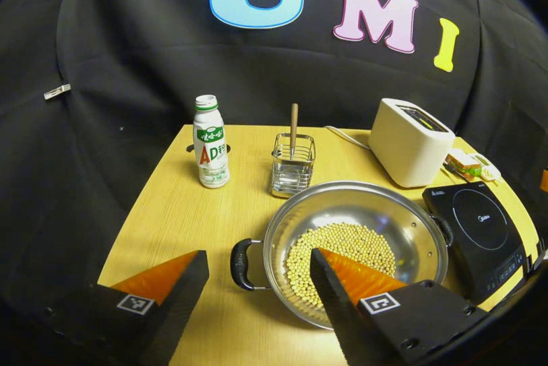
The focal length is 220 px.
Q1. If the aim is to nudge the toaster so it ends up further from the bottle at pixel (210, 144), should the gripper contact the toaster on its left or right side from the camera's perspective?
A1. left

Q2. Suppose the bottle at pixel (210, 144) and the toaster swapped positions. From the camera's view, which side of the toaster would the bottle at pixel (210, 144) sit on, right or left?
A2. right

